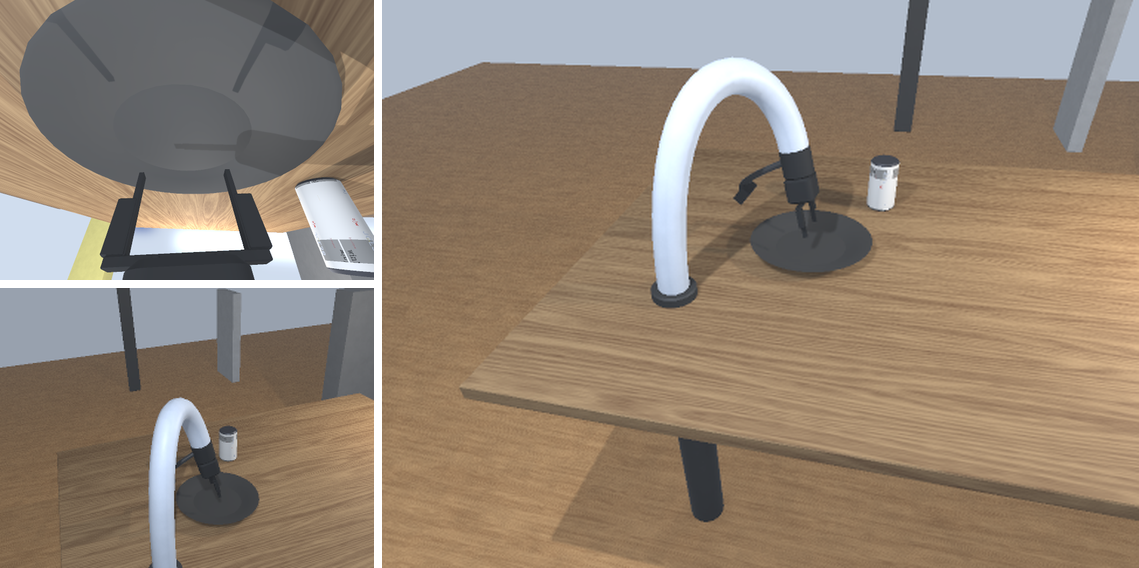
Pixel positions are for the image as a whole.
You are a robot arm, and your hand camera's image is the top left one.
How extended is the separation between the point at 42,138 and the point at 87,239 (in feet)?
7.437

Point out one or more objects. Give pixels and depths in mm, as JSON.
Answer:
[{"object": "plate", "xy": [181, 90], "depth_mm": 114}, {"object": "can", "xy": [337, 227], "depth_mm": 201}]

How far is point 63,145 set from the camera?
0.500 feet

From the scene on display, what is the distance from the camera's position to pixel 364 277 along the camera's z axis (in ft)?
3.197

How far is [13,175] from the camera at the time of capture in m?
0.293

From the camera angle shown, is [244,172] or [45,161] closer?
[244,172]

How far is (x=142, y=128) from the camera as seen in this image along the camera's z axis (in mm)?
153

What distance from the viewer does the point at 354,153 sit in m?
0.182

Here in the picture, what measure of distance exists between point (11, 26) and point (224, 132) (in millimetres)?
171

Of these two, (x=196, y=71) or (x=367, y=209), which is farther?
(x=367, y=209)

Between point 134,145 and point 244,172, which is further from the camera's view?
point 244,172

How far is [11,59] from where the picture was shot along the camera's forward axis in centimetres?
10.4

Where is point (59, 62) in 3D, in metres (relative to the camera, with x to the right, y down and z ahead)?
(-0.074, -0.045, 0.084)

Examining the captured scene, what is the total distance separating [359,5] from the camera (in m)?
0.075

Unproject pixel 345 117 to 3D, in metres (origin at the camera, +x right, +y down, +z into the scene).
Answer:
(0.147, -0.021, 0.135)

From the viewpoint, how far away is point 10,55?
101 millimetres

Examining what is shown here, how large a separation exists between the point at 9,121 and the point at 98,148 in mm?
94

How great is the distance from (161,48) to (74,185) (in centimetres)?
37.3
